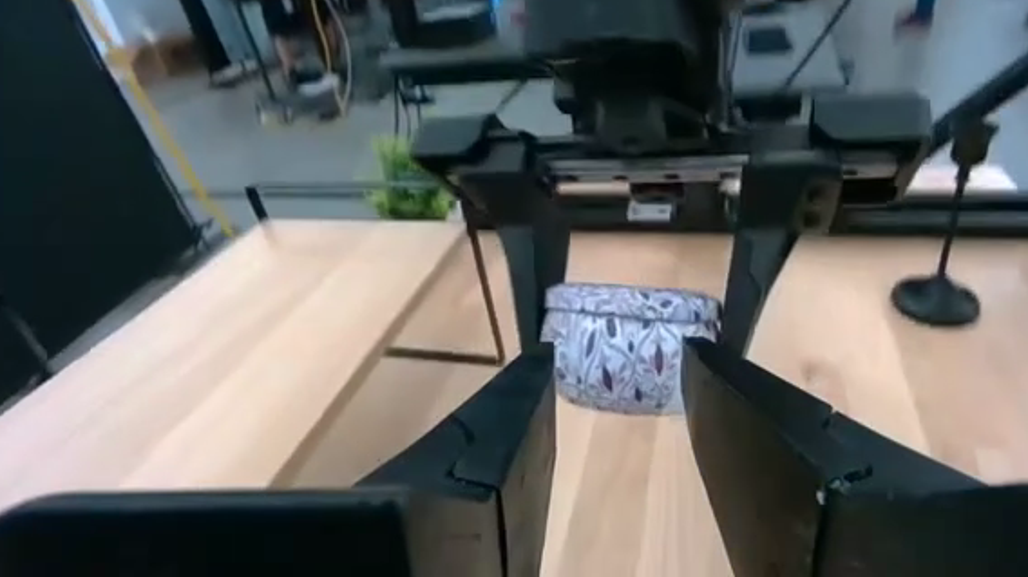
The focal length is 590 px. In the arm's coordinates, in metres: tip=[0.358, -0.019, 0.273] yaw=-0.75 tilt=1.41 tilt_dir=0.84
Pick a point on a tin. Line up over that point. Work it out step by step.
Tin: at (628, 346)
Spot straight below the gripper: below the image
Gap right in the image ≈ 0.008 m
Gap up in the image ≈ 0.058 m
Image right, in the arm's axes = (cos(yaw), sin(yaw)) = (cos(-0.75), sin(-0.75)) = (0.732, -0.682)
Image up, in the arm's axes = (-sin(yaw), cos(yaw)) = (0.682, 0.732)
Move = gap right × image right + gap up × image up = 0.008 × (0.732, -0.682) + 0.058 × (0.682, 0.732) = (0.045, 0.037) m
New position = tip + move = (0.358, -0.019) + (0.045, 0.037) = (0.403, 0.018) m
Length of the move = √(0.045² + 0.037²) = 0.058 m
Already lined up (within 0.02 m)? 0.058 ≥ 0.02, so no
